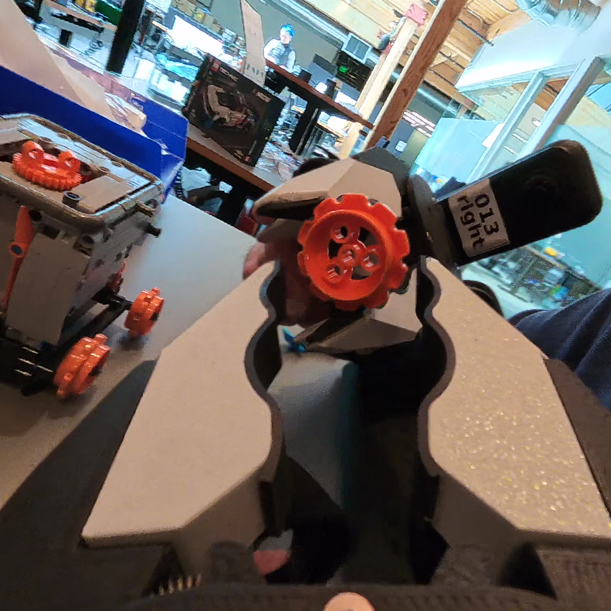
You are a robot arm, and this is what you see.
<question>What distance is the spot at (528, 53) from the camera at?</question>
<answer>Around 4.69 m.</answer>
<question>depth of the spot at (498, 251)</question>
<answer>Around 0.25 m.</answer>
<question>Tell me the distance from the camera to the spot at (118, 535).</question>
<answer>Around 0.06 m.</answer>
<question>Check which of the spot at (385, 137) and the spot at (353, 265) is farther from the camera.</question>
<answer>The spot at (385, 137).</answer>
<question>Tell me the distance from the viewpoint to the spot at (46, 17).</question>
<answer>Around 2.74 m.</answer>
